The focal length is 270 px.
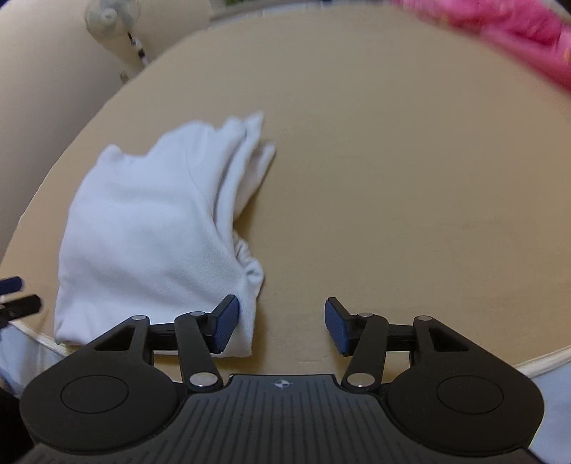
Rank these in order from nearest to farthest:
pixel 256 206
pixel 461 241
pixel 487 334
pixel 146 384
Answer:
pixel 146 384
pixel 487 334
pixel 461 241
pixel 256 206

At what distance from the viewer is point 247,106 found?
1.166 feet

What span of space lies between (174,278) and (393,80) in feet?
1.32

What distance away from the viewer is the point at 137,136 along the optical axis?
1.346 feet

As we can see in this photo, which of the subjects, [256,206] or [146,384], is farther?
[256,206]

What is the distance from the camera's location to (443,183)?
209 millimetres

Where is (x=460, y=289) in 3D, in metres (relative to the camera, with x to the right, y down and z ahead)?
(0.128, 0.035, 0.158)

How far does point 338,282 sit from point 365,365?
0.400 feet

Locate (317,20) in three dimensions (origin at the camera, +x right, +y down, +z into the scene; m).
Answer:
(0.119, -0.718, 0.652)

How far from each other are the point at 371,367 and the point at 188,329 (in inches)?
2.38

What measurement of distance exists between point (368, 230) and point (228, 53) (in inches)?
26.17

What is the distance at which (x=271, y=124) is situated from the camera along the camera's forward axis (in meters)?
0.31

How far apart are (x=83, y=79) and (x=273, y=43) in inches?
59.82

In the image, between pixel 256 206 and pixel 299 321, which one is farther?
pixel 256 206

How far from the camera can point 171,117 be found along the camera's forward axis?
41.1cm

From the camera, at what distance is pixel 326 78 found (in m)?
0.37

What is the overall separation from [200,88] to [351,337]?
1.758 feet

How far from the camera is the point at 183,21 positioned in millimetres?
1349

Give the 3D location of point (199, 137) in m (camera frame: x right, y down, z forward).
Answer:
(-0.077, -0.098, 0.233)

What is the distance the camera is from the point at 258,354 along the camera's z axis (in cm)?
16.9

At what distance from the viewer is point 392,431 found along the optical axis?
4.0cm

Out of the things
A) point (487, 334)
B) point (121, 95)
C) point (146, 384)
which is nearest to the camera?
point (146, 384)

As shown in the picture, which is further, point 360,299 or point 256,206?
point 256,206
